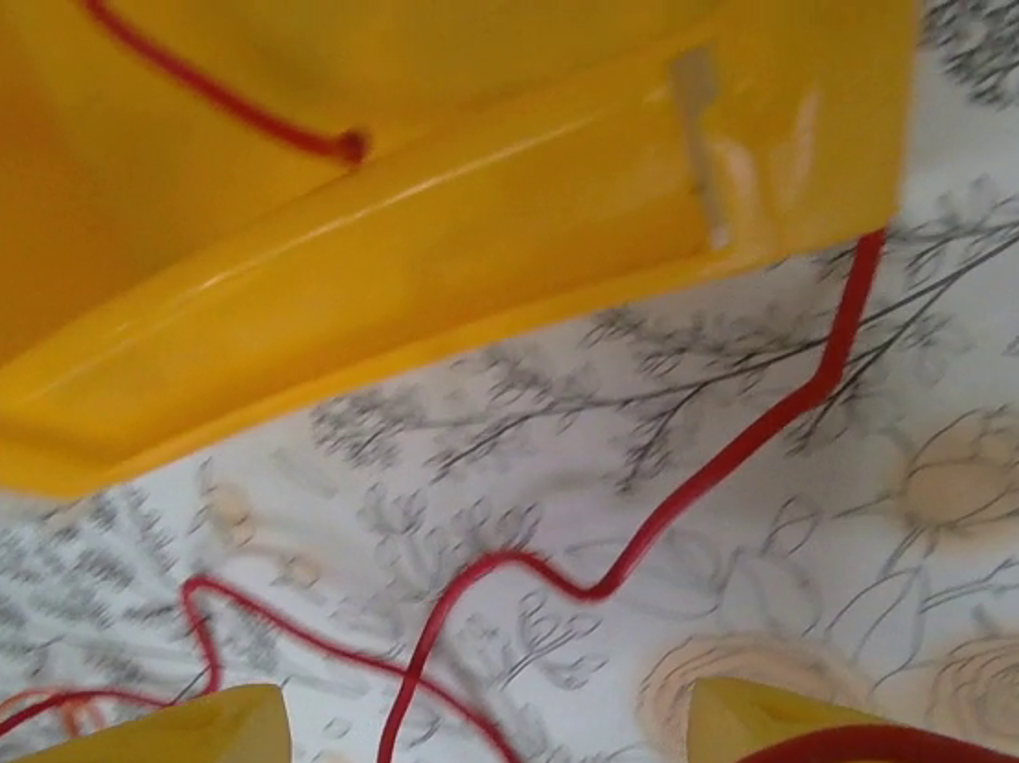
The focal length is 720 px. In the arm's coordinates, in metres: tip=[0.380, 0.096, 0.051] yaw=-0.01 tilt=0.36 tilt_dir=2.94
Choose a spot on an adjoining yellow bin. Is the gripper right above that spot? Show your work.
Adjoining yellow bin: pixel (541, 173)
Where the gripper would land: (559, 570)
Offset right in the picture: about 0.008 m, after correcting for the viewing angle (in raw pixels, the point is left of the landing spot)
Offset up in the picture: about 0.066 m
Picture right, in the arm's axes = (cos(yaw), sin(yaw)) = (cos(-0.01), sin(-0.01)) = (1.000, -0.010)
Picture up, in the arm's axes = (-sin(yaw), cos(yaw)) = (0.010, 1.000)
Move = offset right * picture right + offset up * picture up = 0.008 * (1.000, -0.010) + 0.066 * (0.010, 1.000) = (0.009, 0.066) m
Goal = tip + move = (0.380, 0.096) + (0.009, 0.066) = (0.389, 0.162) m
Distance to move = sqrt(0.009^2 + 0.066^2) = 0.067 m
Lined up (within 0.02 m)? 0.067 >= 0.02, so no
